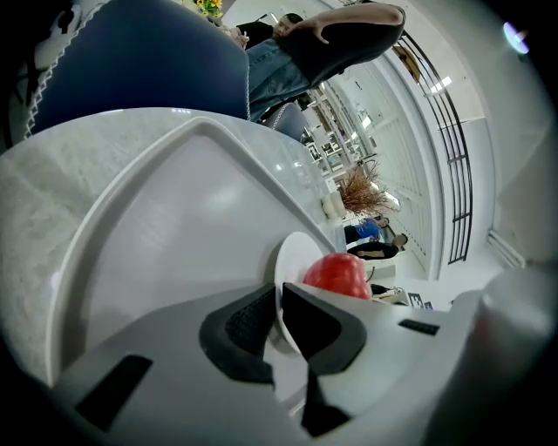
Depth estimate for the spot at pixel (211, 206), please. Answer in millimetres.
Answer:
102 mm
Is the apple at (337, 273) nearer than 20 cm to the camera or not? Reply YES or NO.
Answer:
YES
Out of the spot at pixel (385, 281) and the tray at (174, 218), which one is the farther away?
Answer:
The spot at pixel (385, 281)
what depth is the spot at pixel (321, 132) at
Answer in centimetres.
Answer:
194.3 cm
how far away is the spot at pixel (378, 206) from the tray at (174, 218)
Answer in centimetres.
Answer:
55.0 cm
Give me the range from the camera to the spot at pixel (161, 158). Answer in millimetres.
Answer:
71 mm
